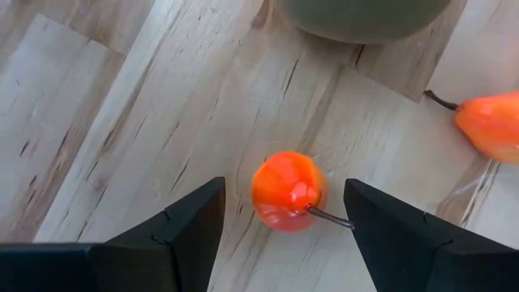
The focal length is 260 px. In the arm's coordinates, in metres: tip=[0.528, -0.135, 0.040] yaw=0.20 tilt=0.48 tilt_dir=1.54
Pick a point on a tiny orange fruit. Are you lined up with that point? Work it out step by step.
Tiny orange fruit: at (288, 192)
Where the gripper would land: (285, 193)
Offset right in the image ≈ -0.002 m
Offset up in the image ≈ 0.001 m
Image right, in the arm's axes = (cos(yaw), sin(yaw)) = (cos(0.20), sin(0.20)) = (0.980, 0.199)
Image up, in the arm's axes = (-sin(yaw), cos(yaw)) = (-0.199, 0.980)
Move = offset right × image right + offset up × image up = -0.002 × (0.980, 0.199) + 0.001 × (-0.199, 0.980) = (-0.002, 0.001) m
Target = tip + move = (0.528, -0.135) + (-0.002, 0.001) = (0.526, -0.134) m
Distance to move = √((-0.002)² + 0.001²) = 0.002 m
Lined up (within 0.02 m)? 0.002 < 0.02, so yes
